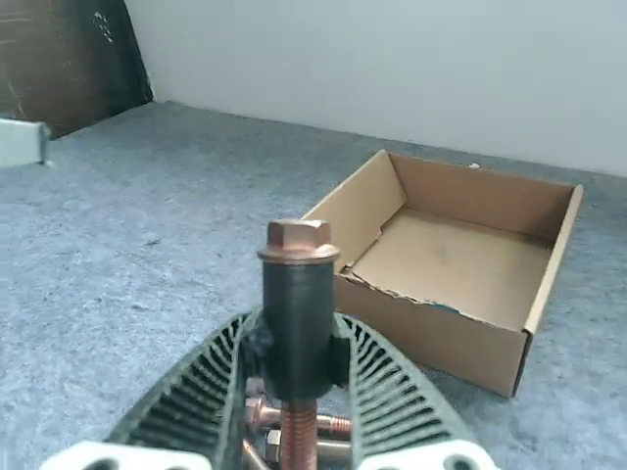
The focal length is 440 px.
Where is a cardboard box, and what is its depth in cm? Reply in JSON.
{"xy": [447, 264], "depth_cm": 31.9}
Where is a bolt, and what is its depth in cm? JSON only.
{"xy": [331, 450], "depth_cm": 20.8}
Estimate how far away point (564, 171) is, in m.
0.41
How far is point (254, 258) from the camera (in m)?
0.35
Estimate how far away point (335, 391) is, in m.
0.24
